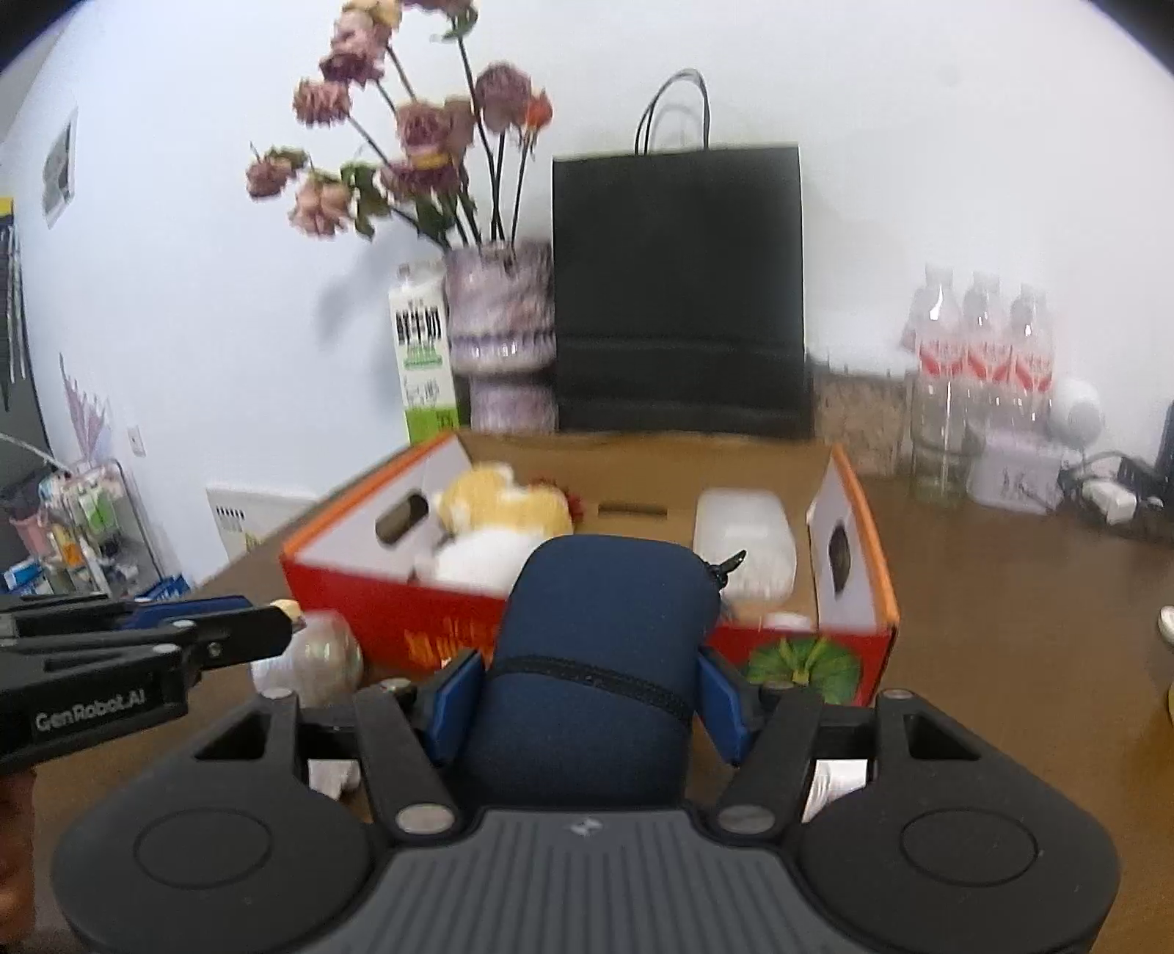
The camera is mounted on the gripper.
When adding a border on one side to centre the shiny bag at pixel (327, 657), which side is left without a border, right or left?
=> right
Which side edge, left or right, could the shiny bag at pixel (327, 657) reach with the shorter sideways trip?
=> left
